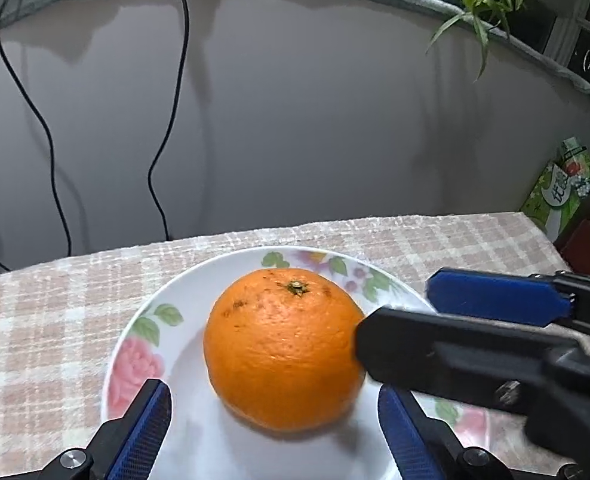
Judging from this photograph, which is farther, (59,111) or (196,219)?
(196,219)

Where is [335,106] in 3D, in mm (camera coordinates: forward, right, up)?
(425, 50, 163)

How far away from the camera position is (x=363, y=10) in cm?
34.4

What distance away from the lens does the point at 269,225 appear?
1.698 feet

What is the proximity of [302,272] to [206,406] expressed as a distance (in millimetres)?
78

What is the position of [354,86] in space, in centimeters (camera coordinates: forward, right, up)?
(41.2, 7.2, 18.6)

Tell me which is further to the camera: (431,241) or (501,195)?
(501,195)

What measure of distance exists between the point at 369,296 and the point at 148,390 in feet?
0.450

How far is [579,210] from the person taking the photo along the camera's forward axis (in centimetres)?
60.0

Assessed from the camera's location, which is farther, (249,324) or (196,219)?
(196,219)

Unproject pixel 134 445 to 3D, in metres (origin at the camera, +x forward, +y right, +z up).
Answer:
(0.077, -0.041, -0.052)

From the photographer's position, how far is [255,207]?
1.600 ft

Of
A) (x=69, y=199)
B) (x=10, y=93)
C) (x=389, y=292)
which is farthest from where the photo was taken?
(x=69, y=199)

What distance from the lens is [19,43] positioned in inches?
9.16

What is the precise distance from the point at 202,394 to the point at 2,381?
117 mm

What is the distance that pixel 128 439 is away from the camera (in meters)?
0.077

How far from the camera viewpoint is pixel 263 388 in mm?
126

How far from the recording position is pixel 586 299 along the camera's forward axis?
0.105m

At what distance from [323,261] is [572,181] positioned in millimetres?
678

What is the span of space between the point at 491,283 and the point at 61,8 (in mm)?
377

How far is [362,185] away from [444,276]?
0.404m

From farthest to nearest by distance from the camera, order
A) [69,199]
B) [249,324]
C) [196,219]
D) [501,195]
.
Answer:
[501,195], [196,219], [69,199], [249,324]

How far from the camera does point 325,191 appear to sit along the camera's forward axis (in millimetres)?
513
